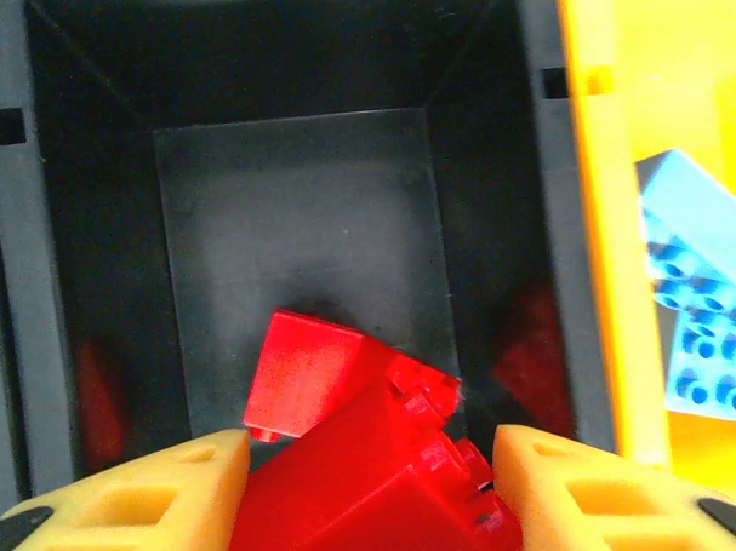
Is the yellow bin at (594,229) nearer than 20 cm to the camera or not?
yes
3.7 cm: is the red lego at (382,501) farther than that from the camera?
yes
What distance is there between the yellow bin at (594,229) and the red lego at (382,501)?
roughly 7.2 cm
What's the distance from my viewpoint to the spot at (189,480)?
roughly 7.1 cm
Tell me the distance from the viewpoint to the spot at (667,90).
roughly 18.9 cm
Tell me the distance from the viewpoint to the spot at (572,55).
roughly 10.4 cm
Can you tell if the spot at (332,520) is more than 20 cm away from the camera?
no
